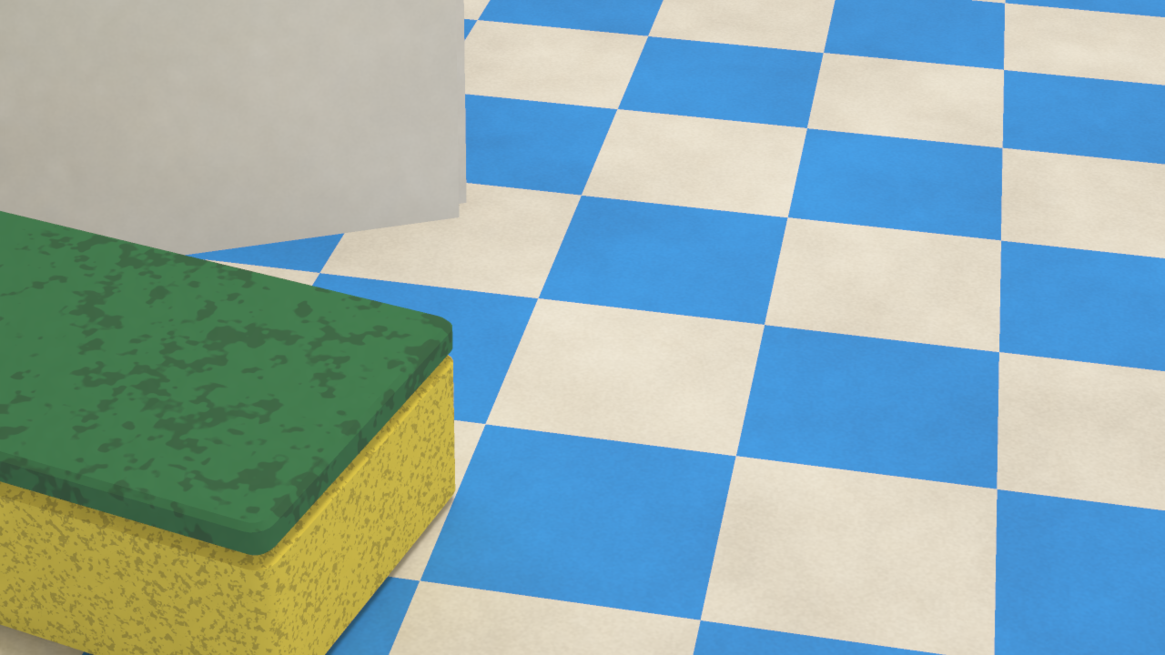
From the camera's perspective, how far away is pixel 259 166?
416 mm

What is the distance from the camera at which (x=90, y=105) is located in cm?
39.7

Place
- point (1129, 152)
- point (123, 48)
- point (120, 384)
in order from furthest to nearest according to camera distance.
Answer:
point (1129, 152) > point (123, 48) > point (120, 384)

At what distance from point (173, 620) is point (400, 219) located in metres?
0.156

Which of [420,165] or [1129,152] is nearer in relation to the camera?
[420,165]

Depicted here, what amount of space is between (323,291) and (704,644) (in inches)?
3.53

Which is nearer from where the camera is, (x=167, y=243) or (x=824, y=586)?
(x=824, y=586)

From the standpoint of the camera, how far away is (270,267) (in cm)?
41.7

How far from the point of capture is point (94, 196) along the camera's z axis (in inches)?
16.03

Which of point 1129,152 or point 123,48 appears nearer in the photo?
point 123,48

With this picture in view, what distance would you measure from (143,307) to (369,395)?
4.8cm

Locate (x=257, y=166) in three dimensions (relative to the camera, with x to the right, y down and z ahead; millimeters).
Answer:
(-70, -35, 416)

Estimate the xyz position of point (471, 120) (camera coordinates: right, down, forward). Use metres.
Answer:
(-0.028, -0.052, 0.481)

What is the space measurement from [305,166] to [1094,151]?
0.194m

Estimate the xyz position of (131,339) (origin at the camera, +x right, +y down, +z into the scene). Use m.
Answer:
(-0.075, 0.002, 0.321)

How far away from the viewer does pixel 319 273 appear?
415 millimetres

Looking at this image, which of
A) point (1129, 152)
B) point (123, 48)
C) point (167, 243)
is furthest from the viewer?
point (1129, 152)

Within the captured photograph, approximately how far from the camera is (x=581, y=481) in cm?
35.3

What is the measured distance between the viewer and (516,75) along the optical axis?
50.5 centimetres

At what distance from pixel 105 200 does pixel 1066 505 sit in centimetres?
20.6

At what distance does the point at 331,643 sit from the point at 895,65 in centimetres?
26.9

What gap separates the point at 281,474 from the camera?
0.290 metres

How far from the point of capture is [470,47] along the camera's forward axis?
0.520 metres
